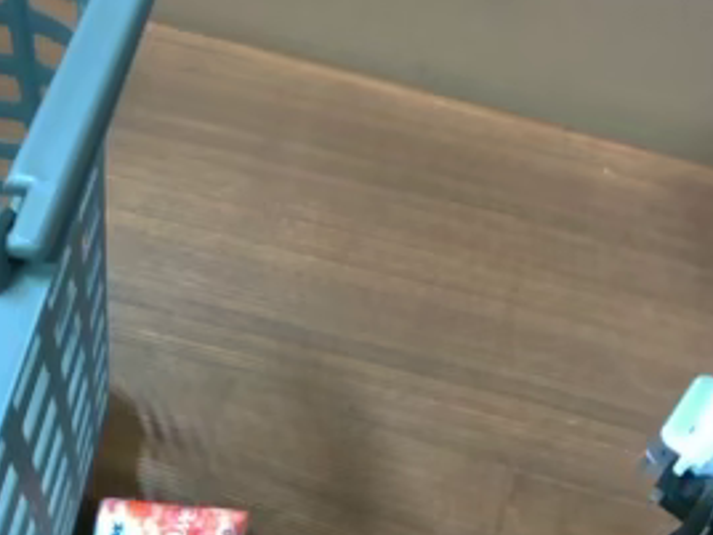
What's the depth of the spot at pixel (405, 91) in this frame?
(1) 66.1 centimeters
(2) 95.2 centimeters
1

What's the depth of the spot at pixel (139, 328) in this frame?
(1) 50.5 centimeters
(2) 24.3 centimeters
1

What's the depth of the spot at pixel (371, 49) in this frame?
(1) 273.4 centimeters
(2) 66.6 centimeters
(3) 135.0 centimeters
2

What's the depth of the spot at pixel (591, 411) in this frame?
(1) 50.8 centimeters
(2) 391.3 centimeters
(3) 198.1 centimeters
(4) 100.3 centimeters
1

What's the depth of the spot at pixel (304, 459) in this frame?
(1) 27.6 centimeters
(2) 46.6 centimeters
2

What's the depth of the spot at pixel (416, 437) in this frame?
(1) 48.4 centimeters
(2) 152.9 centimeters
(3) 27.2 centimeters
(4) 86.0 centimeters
1

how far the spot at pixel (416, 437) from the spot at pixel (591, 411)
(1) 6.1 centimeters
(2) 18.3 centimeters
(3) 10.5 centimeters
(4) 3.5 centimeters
3

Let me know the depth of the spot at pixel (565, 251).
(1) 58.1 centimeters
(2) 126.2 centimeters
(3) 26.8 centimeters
1

